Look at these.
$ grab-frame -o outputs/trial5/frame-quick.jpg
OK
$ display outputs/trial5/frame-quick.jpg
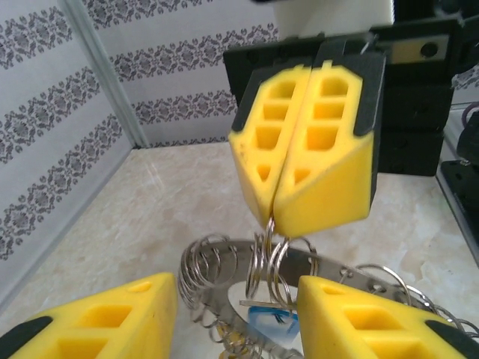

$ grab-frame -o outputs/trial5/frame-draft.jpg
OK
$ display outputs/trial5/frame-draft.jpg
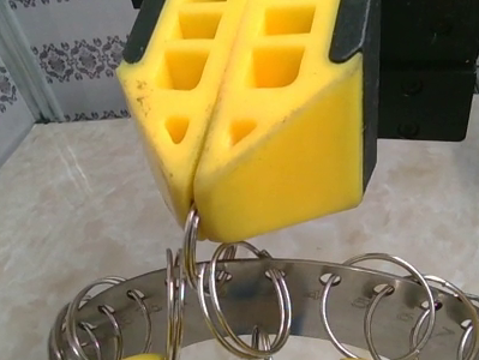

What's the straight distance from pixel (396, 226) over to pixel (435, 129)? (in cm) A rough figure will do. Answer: Around 36 centimeters.
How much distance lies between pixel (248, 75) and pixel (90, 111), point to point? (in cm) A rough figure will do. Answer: Around 85 centimeters.
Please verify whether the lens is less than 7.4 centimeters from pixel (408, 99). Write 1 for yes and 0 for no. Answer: 0
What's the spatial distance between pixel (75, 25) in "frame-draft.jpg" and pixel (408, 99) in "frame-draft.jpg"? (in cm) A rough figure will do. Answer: Around 75 centimeters.
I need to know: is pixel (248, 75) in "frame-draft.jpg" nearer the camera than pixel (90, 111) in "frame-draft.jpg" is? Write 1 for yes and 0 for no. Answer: 1
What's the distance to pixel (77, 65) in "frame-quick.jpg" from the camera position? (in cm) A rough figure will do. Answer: Around 71 centimeters.
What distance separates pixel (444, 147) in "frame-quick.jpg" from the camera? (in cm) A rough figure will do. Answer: Around 56 centimeters.
